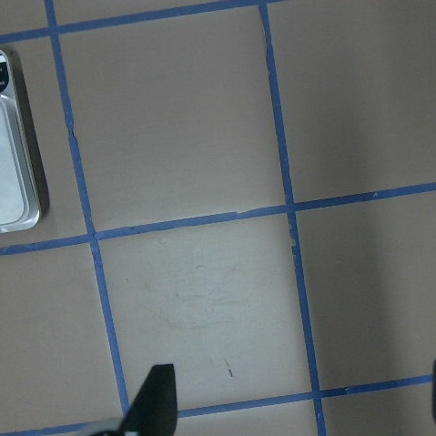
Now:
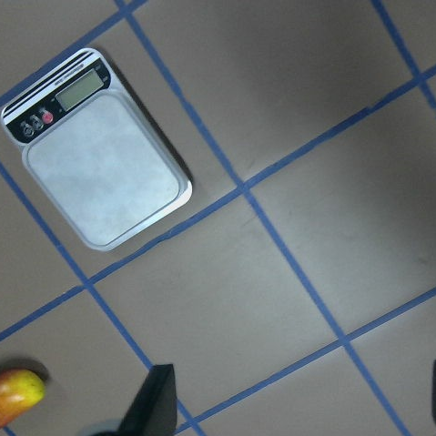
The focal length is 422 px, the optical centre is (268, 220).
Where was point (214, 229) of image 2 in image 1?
[48, 264]
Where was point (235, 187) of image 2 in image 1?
[85, 233]
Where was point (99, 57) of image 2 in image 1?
[5, 61]
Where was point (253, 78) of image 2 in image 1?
[143, 143]
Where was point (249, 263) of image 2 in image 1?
[69, 310]
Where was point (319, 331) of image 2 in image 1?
[110, 404]
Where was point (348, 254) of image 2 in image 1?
[166, 340]
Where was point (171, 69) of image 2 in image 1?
[71, 101]
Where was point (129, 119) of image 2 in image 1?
[3, 129]
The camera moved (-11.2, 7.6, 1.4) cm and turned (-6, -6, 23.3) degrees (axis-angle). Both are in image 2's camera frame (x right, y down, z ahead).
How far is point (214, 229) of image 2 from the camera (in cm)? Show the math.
Match in image 1: (48, 264)
Lens distortion: small
Without the rotation = (48, 264) rotated by (6, 6, -23.3) degrees = (127, 290)
Shift in x = 127 - 214 = -87 px
Pixels from centre = 127 - 268 = -141 px
Depth = (focal length * move right - pixels from centre * move ahead) / shift = (422 * (-11.2) - (-141) * 1.4) / (-87) = (-4726.4 - (-197.4)) / (-87) = -4529 / (-87) = 52.1 cm
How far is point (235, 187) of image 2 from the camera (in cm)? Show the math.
Match in image 1: (85, 233)
Lens distortion: small
Without the rotation = (85, 233) rotated by (6, 6, -23.3) degrees = (146, 250)
Shift in x = 146 - 235 = -89 px
Pixels from centre = 146 - 268 = -122 px
Depth = (focal length * move right - pixels from centre * move ahead) / shift = (422 * (-11.2) - (-122) * 1.4) / (-89) = (-4726.4 - (-170.8)) / (-89) = -4555.6 / (-89) = 51.2 cm
